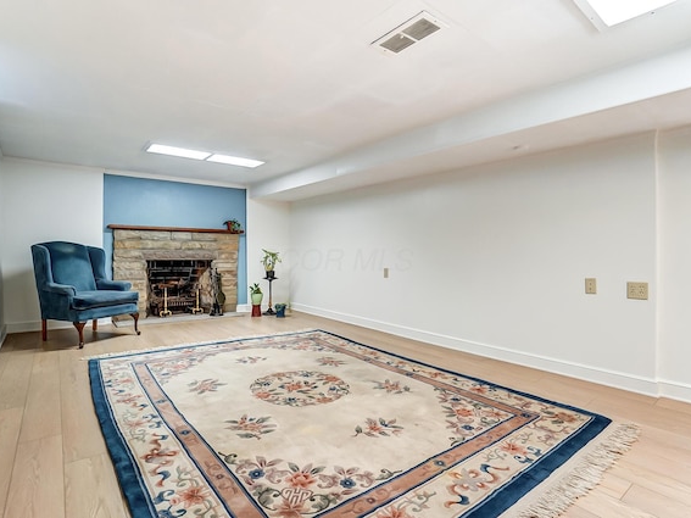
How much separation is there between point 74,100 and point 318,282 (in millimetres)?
4000

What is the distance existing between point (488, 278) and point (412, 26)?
2560 millimetres

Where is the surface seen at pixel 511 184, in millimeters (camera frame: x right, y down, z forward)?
(1564, -703, 3628)

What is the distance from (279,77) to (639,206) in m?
2.75

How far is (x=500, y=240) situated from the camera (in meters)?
3.72

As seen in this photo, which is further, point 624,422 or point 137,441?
point 624,422

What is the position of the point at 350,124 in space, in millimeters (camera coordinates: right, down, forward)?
(40, -1212, 3428)

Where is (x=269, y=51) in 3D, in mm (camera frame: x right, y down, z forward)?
(-443, -1207, 2196)

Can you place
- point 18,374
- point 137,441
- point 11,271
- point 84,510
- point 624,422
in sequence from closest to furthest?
point 84,510
point 137,441
point 624,422
point 18,374
point 11,271

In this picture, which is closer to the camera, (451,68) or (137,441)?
(137,441)

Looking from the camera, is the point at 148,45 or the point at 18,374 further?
the point at 18,374

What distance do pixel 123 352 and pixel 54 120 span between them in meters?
2.21

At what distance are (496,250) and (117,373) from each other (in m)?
3.55

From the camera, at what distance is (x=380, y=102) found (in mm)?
2933

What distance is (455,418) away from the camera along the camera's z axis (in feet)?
7.54

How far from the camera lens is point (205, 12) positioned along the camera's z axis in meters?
1.83

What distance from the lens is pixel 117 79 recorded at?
99.1 inches

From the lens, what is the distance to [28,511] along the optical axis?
4.61 feet

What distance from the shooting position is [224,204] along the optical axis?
20.4 feet

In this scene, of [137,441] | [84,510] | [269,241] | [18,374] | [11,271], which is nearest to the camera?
[84,510]

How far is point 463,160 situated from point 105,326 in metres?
4.89

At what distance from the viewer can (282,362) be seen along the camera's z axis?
134 inches

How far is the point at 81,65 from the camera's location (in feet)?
7.62
